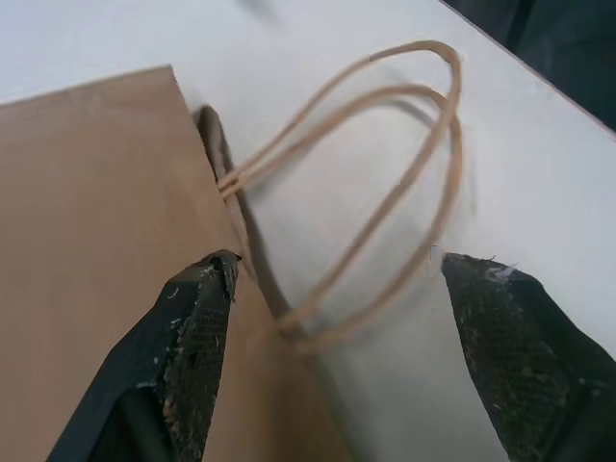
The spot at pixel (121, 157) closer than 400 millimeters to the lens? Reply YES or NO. YES
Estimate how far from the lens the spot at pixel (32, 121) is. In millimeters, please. Somewhere near 159 millimeters.
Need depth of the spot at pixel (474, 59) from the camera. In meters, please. 0.145 meters.
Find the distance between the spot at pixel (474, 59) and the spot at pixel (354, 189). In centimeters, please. That's roughly 6.6 centimeters.
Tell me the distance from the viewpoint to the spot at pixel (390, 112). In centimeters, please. Roughly 15.6 centimeters from the viewpoint.
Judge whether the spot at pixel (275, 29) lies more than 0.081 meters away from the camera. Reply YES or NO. YES
